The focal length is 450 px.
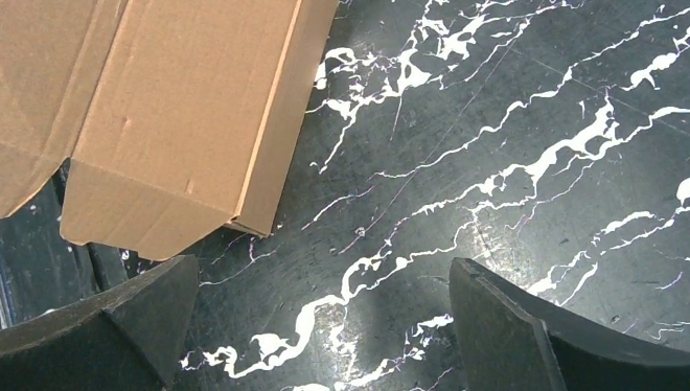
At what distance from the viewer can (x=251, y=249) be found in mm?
300

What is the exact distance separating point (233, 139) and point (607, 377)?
21.7 cm

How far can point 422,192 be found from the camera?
0.926 ft

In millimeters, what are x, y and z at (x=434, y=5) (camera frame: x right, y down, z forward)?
(61, -129, 312)

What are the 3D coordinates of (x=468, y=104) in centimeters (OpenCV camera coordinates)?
(7.8, -5.8, 28.9)

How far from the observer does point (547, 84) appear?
0.281 m

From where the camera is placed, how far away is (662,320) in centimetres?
23.5

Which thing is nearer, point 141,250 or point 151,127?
point 151,127

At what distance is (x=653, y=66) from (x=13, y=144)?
327 mm

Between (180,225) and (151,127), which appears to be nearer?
(151,127)

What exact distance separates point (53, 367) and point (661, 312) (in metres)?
0.272

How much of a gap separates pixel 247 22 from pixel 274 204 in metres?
0.111

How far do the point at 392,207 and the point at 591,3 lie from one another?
0.178m

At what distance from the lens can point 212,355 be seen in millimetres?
289

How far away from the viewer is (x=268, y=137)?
0.268 metres

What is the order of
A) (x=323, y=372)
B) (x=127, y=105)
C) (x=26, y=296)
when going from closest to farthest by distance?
(x=127, y=105) → (x=323, y=372) → (x=26, y=296)

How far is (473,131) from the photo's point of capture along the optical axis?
284mm

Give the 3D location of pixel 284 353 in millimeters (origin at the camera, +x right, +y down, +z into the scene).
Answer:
(-37, 99, 278)

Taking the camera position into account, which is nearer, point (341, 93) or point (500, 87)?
point (500, 87)

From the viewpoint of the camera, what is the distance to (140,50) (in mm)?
204

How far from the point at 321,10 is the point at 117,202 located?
0.598 ft

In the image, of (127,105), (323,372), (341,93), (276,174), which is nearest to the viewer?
(127,105)

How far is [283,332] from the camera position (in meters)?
0.281
